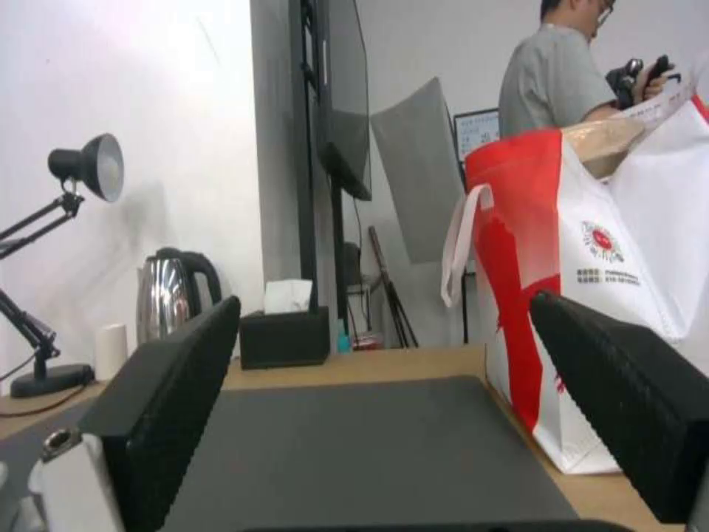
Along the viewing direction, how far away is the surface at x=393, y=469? about 404 mm
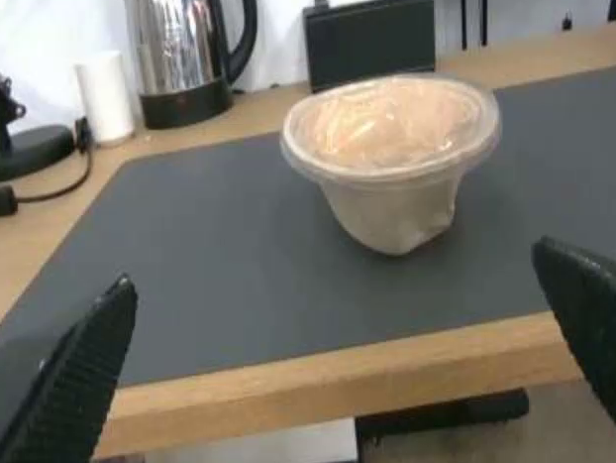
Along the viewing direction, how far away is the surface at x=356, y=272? about 336 mm
